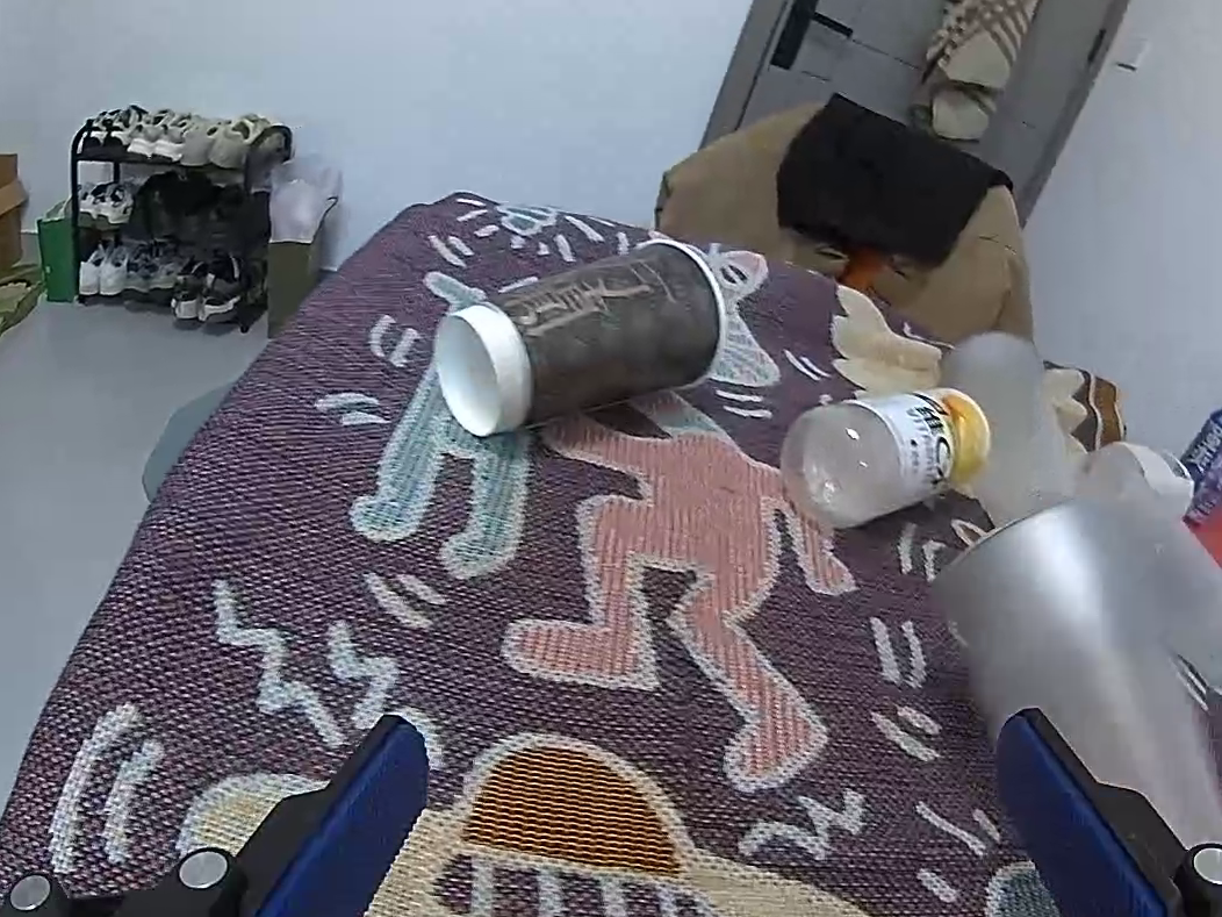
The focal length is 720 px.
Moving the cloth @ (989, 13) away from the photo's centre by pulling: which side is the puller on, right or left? right
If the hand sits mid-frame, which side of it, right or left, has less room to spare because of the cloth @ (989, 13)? right
